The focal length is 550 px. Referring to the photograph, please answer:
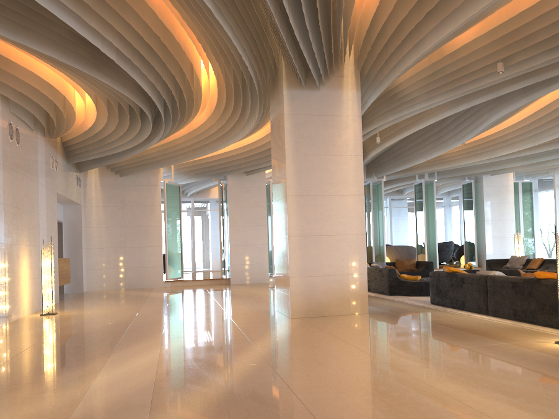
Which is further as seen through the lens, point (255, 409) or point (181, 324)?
point (181, 324)

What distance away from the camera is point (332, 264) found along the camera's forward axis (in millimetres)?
8456

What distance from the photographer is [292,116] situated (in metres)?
8.53

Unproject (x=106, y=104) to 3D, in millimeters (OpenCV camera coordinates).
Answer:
(-3289, -1998, 10813)

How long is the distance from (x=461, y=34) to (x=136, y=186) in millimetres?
12303

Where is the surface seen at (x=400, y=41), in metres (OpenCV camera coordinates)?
(1.56, -2.16, 7.12)

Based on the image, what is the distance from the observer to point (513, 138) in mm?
14101

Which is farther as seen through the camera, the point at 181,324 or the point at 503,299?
the point at 181,324

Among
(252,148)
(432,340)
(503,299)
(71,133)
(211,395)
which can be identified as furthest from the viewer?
(252,148)

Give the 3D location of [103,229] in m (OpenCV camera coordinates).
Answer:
(-5.43, 0.63, 17.40)

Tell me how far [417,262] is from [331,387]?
40.8ft

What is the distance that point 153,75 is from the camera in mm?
8384

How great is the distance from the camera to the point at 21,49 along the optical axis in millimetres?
8194

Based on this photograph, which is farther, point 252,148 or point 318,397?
point 252,148

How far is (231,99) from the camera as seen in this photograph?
35.2 feet

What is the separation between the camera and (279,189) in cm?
897

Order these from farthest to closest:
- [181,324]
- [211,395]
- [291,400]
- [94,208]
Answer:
1. [94,208]
2. [181,324]
3. [211,395]
4. [291,400]

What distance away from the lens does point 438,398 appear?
11.8 feet

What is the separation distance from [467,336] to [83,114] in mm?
9443

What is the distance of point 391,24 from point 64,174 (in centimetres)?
1014

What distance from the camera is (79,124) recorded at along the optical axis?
41.8 feet

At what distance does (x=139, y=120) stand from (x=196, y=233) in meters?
14.4

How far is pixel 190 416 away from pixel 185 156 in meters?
11.7
